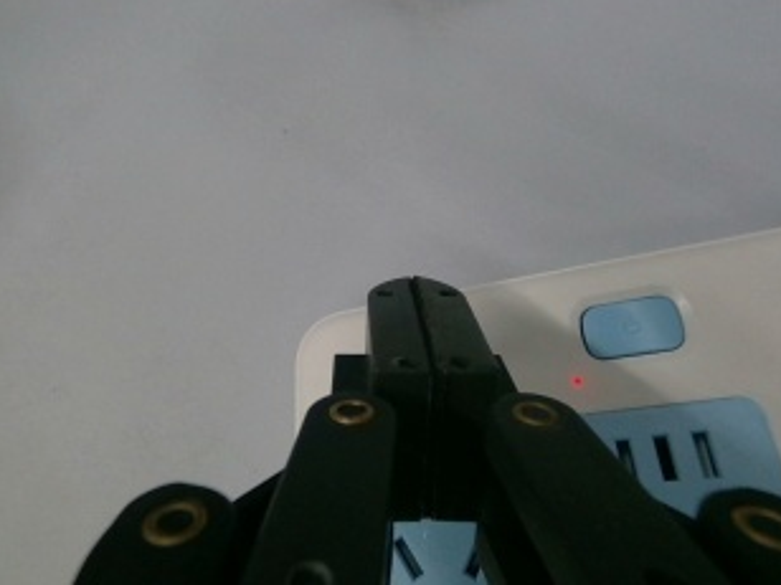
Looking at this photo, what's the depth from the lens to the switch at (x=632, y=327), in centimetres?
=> 10.8
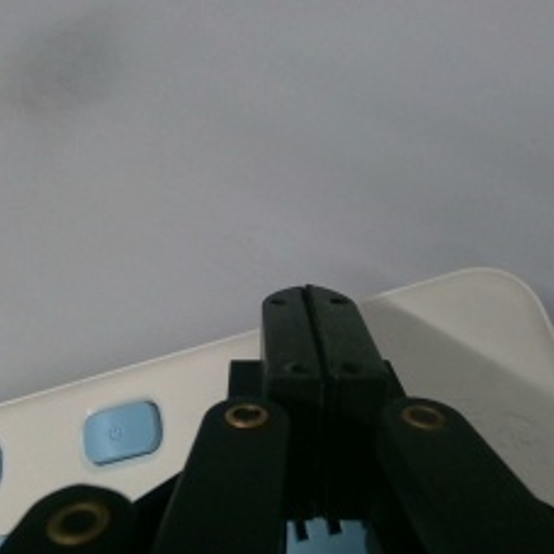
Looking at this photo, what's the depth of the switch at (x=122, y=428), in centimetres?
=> 11.9
